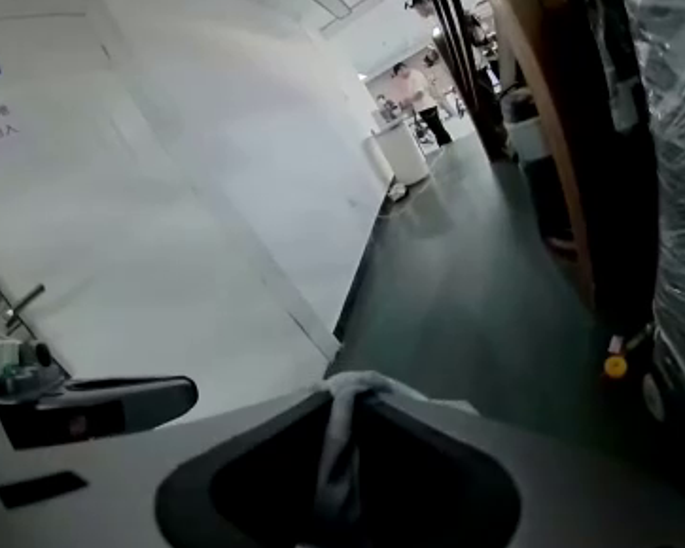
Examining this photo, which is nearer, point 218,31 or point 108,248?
point 108,248

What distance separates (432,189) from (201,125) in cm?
221.5

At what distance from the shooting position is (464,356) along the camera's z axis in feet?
3.343

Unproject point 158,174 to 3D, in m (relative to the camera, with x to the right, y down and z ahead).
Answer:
(-0.676, -0.356, 0.903)

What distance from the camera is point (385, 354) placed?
1278 mm

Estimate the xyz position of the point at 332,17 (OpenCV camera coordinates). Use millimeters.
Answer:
(-150, -3573, 3132)

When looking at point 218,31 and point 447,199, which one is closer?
point 218,31

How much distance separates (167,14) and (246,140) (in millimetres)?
897

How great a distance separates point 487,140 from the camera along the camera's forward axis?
230.1cm

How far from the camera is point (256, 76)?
64.67 inches

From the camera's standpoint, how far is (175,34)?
109.2cm

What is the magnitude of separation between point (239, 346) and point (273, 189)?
0.851 m

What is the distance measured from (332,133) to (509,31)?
209.2cm

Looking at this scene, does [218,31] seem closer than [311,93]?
Yes

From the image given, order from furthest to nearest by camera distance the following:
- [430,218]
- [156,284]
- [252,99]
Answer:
[430,218], [252,99], [156,284]

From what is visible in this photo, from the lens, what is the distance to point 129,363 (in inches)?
26.82

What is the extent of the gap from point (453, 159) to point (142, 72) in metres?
3.157

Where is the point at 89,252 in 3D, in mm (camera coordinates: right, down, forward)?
(-718, -52, 657)

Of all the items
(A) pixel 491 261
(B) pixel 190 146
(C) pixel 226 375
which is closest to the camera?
(C) pixel 226 375

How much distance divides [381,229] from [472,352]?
68.08 inches

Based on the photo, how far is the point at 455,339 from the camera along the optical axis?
1.112 meters

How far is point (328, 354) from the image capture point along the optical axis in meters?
1.425

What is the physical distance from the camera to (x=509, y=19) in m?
0.488
